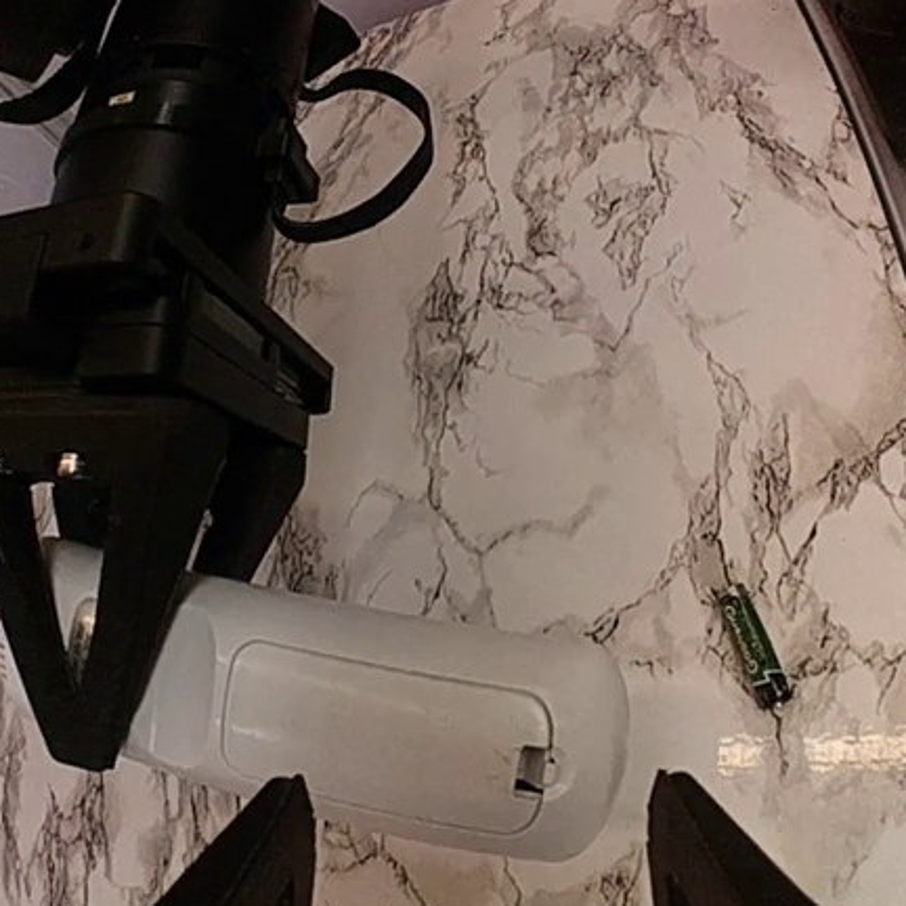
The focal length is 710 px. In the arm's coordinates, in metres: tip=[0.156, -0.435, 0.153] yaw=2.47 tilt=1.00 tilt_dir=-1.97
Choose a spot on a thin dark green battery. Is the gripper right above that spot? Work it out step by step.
Thin dark green battery: pixel (768, 682)
Spot straight below the gripper: (538, 812)
Error right in the picture ≈ 0.042 m
Error up in the picture ≈ 0.034 m
Picture right, in the arm's axes = (cos(yaw), sin(yaw)) = (cos(2.47), sin(2.47)) = (-0.783, 0.622)
Picture up, in the arm's axes = (-sin(yaw), cos(yaw)) = (-0.622, -0.783)
Move = error right × picture right + error up × picture up = 0.042 × (-0.783, 0.622) + 0.034 × (-0.622, -0.783) = (-0.054, 0.000) m
New position = tip + move = (0.156, -0.435) + (-0.054, 0.000) = (0.102, -0.435) m
Length of the move = √((-0.054)² + 0.000²) = 0.054 m
Lined up (within 0.02 m)? 0.054 ≥ 0.02, so no
